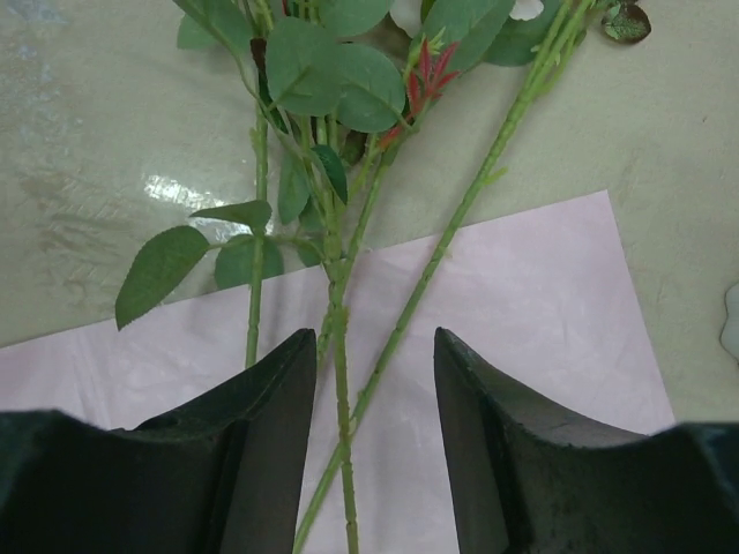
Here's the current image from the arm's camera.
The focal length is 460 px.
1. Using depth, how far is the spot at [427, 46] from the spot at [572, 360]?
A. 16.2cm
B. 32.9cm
A
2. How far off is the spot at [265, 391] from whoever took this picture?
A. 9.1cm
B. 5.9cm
A
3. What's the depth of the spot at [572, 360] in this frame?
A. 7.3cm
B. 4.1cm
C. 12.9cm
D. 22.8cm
D
